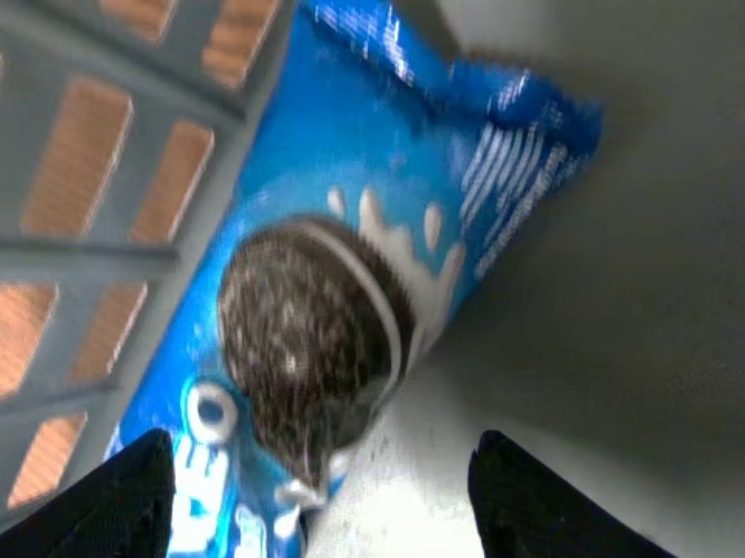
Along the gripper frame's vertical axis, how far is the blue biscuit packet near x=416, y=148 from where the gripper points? 53 millimeters up
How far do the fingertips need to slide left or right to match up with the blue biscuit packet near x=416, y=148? 19 millimeters right
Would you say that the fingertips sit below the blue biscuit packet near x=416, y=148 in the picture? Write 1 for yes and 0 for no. 1
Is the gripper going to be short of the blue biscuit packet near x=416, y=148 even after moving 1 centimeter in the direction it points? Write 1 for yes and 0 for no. 1
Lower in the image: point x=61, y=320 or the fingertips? the fingertips
